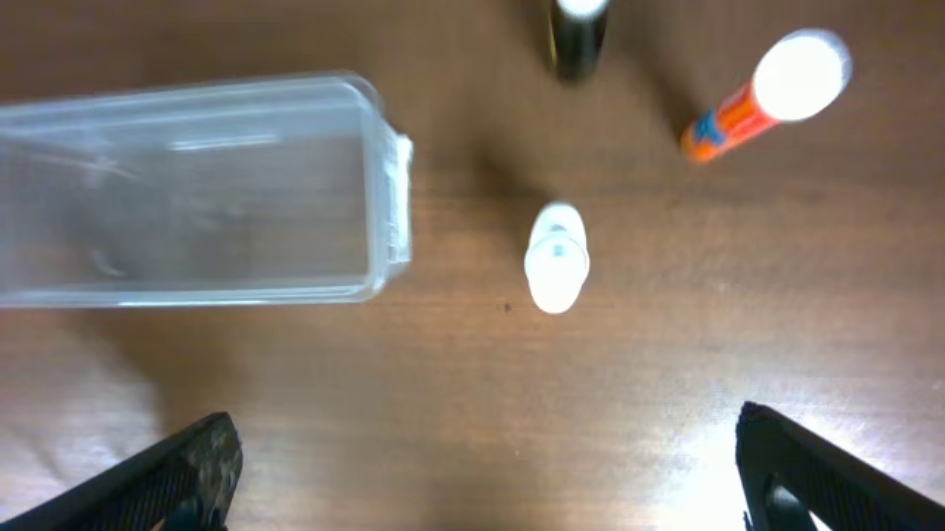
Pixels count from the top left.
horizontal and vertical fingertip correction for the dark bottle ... Right 62 mm; up 68 mm.
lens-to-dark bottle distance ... 300 mm.
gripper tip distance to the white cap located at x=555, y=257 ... 140 mm.
